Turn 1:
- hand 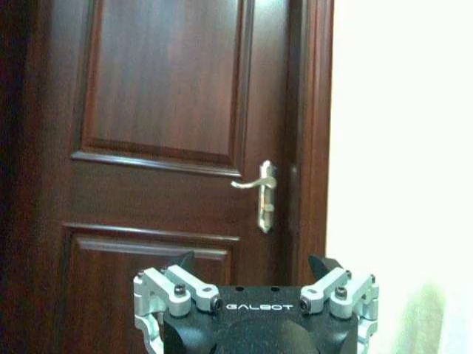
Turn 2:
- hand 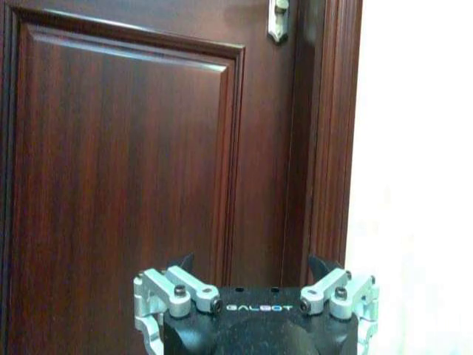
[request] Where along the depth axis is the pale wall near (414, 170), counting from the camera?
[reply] ~0.476 m
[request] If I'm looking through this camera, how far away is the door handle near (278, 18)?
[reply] ~0.517 m
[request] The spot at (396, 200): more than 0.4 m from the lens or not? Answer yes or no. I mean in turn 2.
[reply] yes
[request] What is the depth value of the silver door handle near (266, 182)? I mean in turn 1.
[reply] ~0.637 m
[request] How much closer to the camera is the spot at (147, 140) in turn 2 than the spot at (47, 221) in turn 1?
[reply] 0.104 m
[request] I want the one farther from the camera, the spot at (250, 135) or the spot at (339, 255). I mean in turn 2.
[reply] the spot at (250, 135)
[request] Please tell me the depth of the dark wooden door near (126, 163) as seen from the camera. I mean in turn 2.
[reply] ~0.487 m
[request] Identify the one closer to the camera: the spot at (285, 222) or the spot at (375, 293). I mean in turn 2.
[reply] the spot at (375, 293)
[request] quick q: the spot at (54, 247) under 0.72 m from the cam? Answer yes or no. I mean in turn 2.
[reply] yes
